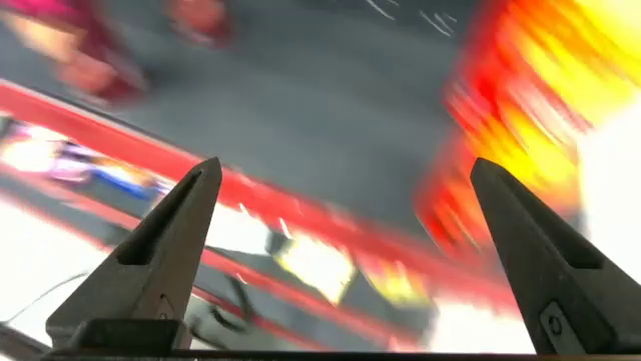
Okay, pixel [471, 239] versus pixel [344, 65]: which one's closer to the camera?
pixel [471, 239]
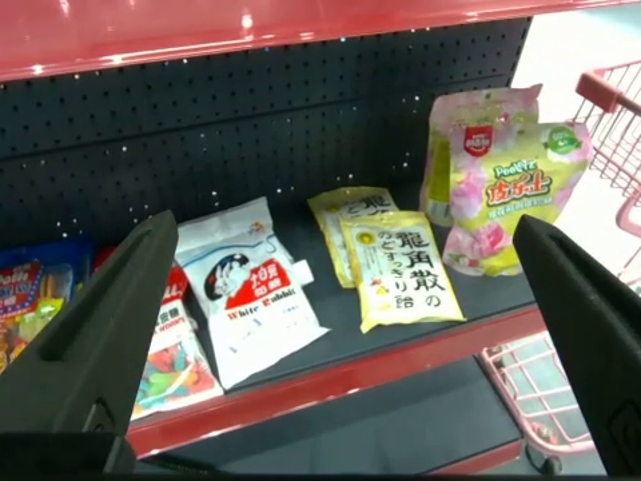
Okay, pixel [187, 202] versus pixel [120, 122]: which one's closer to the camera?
pixel [120, 122]
